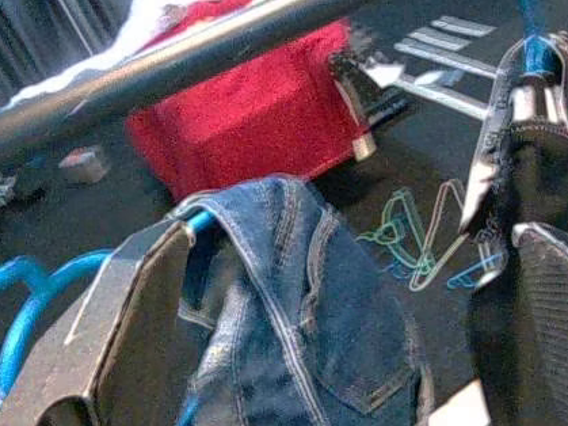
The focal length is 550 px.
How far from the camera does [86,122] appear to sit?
184 millimetres

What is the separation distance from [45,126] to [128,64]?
3.3cm

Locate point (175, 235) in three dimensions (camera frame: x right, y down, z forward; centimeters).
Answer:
(-2.0, 0.4, 10.4)

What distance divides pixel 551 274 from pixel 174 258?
0.068 metres

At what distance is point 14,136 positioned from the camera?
0.574ft

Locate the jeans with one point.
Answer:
(292, 333)

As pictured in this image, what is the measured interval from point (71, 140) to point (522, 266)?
0.473 feet

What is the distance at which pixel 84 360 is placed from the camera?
75 millimetres

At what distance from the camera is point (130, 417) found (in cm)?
8.3

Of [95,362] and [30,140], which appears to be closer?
[95,362]

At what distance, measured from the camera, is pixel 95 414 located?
7.4 centimetres

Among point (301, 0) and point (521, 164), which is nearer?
point (301, 0)

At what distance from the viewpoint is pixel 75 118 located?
18.2 centimetres

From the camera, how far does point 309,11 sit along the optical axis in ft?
0.652

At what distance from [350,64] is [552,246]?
1.300 m

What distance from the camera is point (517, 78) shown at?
1.065ft

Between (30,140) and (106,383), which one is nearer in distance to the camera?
(106,383)

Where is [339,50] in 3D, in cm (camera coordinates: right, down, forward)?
(13.7, -40.0, 133.6)
